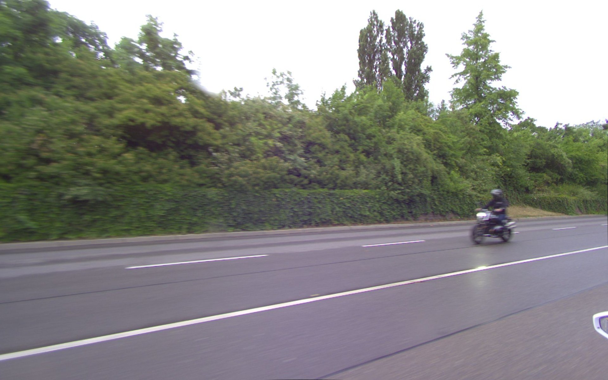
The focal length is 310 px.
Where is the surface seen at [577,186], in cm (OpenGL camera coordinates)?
(2328, 46, -2678)

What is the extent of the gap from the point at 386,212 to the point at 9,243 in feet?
43.5

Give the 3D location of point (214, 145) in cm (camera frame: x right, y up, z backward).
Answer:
(-353, 174, -1204)

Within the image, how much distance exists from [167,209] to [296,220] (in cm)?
470

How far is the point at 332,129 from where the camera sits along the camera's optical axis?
16830 millimetres

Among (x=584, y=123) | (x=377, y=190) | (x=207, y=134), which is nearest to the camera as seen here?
(x=207, y=134)

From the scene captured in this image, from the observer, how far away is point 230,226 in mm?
10767

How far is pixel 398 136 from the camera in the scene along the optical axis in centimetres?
1569

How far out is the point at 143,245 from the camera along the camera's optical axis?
7.94 m

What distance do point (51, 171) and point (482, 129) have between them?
2833 cm

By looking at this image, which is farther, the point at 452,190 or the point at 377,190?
the point at 452,190

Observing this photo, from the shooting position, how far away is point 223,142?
1197 cm

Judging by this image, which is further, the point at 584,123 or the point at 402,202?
the point at 584,123

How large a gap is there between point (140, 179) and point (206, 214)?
229cm

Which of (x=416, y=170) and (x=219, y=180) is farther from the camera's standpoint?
(x=416, y=170)

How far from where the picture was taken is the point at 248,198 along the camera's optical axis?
37.7 ft

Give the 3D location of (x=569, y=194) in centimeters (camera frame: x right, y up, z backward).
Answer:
(2180, -18, -2584)

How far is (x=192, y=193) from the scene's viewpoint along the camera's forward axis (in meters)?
10.5

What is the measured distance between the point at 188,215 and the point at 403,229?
8109 mm

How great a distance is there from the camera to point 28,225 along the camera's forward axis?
27.1 feet

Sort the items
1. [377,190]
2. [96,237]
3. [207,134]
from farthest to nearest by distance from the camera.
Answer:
[377,190], [207,134], [96,237]

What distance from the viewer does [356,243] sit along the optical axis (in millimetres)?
8982

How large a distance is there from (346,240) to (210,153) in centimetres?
599
